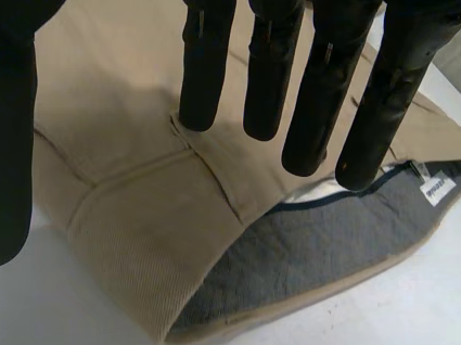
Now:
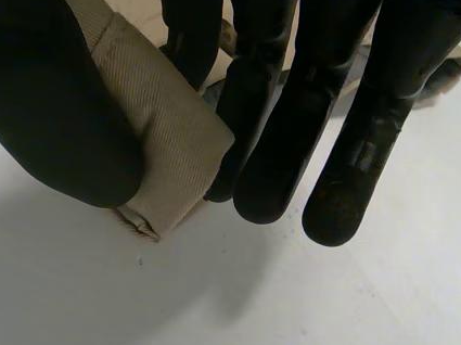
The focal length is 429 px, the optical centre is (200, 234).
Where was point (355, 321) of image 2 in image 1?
out of view
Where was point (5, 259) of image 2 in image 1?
[33, 318]
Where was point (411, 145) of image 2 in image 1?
[447, 255]
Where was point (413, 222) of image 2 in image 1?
[455, 334]
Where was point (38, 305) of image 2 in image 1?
out of view
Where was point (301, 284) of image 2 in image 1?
out of view
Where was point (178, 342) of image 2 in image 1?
out of view
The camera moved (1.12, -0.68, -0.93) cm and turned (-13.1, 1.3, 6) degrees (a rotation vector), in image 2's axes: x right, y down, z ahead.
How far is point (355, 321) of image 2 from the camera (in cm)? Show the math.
In image 1: out of view, so can't triangulate
Depth ≈ 19.0 cm
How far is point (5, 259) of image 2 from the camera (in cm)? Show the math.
In image 1: (33, 318)
Lens distortion: small
With the camera's turn undone = (33, 318) rotated by (13.1, -1.3, -6) degrees = (30, 237)
Shift in x = 30 - 5 = 25 px
Pixels from centre = 30 - 200 = -170 px
Depth = (focal length × move right - pixels from centre × move ahead) / shift = (429 × 1.12 - (-170) × (-0.93)) / 25 = (480.48 - 158.1) / 25 = 322.38 / 25 = 12.9 cm
